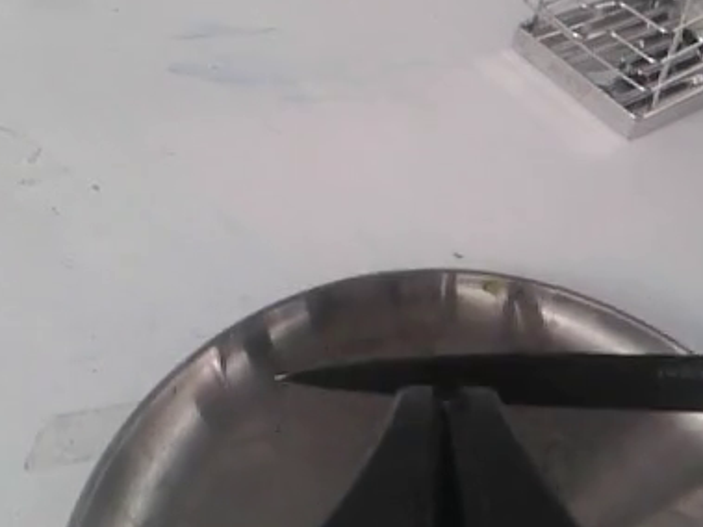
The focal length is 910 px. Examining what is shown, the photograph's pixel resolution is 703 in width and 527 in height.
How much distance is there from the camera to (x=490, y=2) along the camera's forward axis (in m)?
0.56

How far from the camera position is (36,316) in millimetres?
359

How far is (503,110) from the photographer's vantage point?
48.5cm

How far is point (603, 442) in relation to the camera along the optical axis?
33.9 centimetres

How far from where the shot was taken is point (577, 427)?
13.50 inches

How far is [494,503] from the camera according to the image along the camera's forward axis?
0.09 metres

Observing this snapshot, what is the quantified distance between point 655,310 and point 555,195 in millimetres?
80

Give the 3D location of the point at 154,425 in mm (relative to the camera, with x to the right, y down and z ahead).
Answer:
(-66, 55, 322)

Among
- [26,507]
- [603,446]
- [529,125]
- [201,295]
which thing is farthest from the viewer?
[529,125]

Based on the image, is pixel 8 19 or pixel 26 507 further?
pixel 8 19

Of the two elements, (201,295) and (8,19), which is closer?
(201,295)

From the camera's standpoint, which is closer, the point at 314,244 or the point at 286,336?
the point at 286,336

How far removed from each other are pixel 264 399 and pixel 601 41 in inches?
12.39

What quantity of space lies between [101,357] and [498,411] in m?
0.26

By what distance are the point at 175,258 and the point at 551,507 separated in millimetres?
313

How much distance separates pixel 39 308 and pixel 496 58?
0.949 ft

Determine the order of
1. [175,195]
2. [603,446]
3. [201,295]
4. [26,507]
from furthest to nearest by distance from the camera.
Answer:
1. [175,195]
2. [201,295]
3. [603,446]
4. [26,507]

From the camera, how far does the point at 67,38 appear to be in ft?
1.61

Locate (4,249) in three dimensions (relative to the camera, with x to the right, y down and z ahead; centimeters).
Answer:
(-13.7, -0.6, 38.2)

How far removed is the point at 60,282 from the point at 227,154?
102 millimetres

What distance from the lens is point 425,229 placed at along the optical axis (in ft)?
1.35

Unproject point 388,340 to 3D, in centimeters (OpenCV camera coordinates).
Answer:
(1.5, 3.0, 36.2)

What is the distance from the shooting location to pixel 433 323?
0.37 meters
